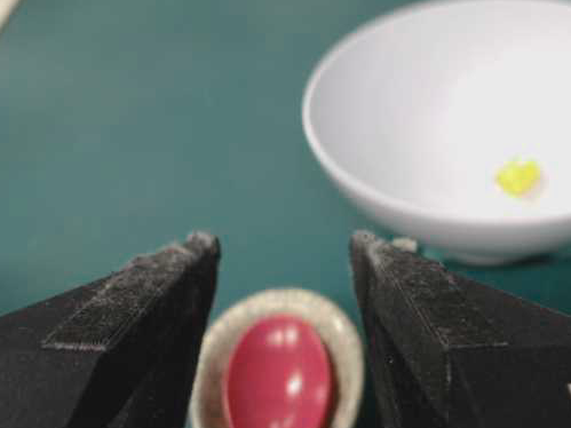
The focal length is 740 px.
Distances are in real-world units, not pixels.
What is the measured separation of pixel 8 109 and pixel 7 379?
1.425 ft

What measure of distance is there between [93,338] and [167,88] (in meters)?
0.390

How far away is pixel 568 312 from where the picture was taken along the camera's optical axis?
0.296 meters

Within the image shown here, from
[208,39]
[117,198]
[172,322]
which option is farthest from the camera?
[208,39]

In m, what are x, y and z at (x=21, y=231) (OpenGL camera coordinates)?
(-0.138, -0.009, -0.390)

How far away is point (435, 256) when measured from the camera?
1.069ft

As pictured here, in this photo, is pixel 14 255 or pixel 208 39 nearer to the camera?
pixel 14 255

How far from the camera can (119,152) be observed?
1.406ft

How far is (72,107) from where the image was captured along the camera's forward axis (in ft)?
1.542

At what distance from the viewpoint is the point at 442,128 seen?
36.2 centimetres

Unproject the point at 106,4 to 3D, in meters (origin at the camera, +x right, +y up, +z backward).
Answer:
(-0.134, 0.158, -0.566)

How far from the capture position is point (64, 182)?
41.5 centimetres

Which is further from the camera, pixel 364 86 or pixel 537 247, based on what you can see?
pixel 364 86

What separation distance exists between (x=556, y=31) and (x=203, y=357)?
0.716 feet

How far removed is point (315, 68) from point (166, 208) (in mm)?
140

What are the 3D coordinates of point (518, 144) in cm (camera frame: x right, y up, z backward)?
(11.1, 3.3, -35.4)

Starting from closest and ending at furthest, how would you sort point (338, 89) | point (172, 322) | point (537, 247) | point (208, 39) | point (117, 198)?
point (172, 322) < point (537, 247) < point (338, 89) < point (117, 198) < point (208, 39)

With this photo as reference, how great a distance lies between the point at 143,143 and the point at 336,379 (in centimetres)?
21.5

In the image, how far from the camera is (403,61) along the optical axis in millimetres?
358

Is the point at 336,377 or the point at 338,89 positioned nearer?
the point at 336,377

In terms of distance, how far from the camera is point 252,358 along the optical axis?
0.915 ft

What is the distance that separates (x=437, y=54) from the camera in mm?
361

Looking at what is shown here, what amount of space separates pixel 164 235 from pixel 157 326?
0.260 metres
